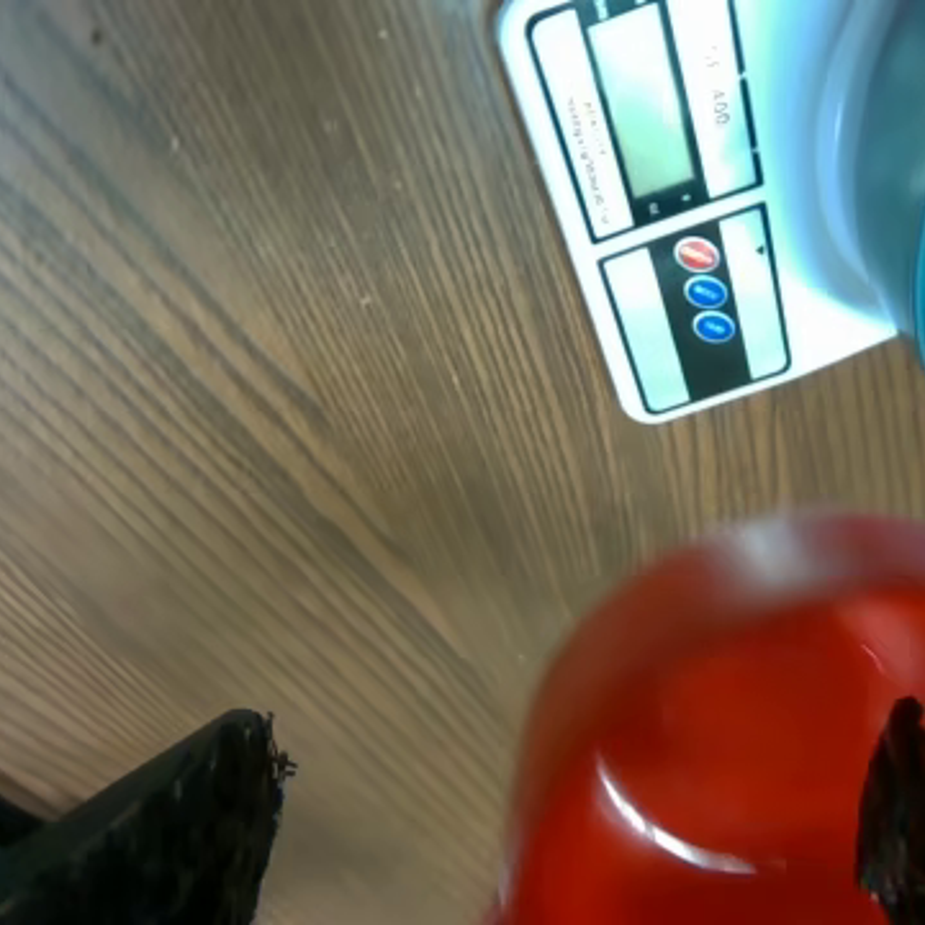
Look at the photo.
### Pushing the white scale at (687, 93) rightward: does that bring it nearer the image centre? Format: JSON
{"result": "no"}

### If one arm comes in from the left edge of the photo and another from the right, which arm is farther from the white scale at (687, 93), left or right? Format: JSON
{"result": "left"}

